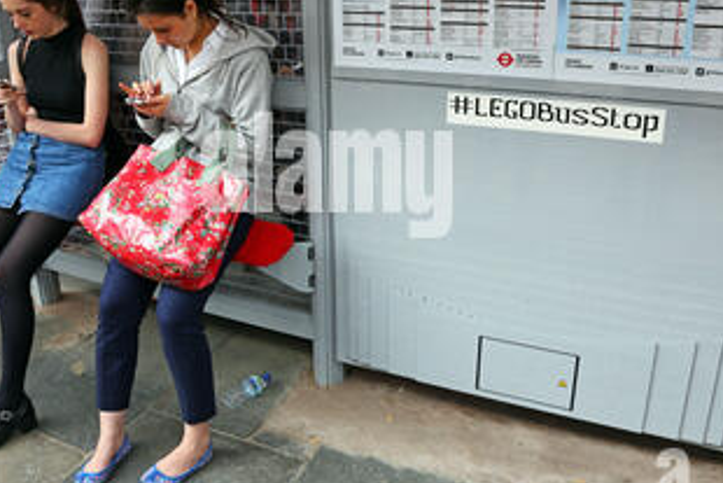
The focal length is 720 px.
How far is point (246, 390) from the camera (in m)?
2.939
